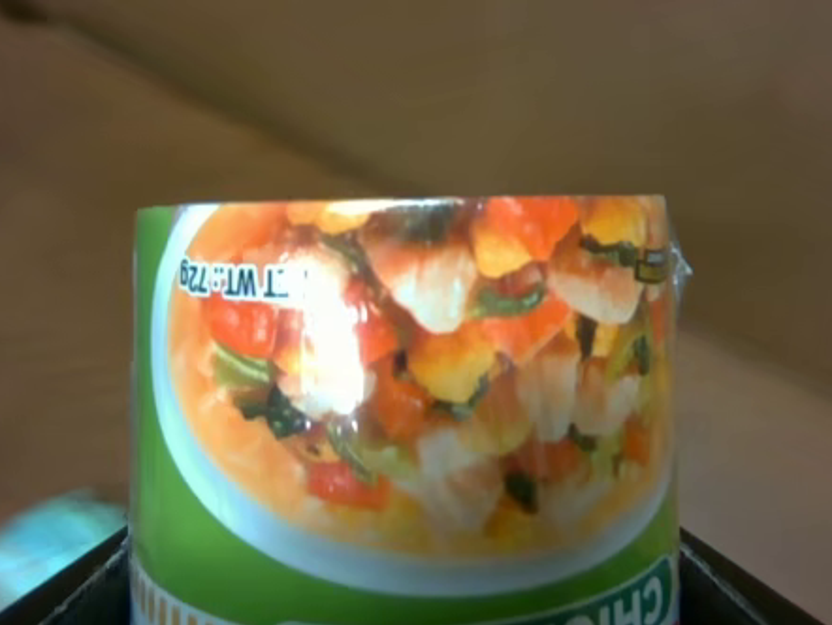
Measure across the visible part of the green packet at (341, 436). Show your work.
Actual size ≈ 6.2 cm
Endpoints: (136, 436), (671, 436)
Size in pixels = 671 − 136 = 535 px
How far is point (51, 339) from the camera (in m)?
0.49
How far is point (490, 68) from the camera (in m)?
0.38
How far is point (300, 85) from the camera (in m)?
0.52
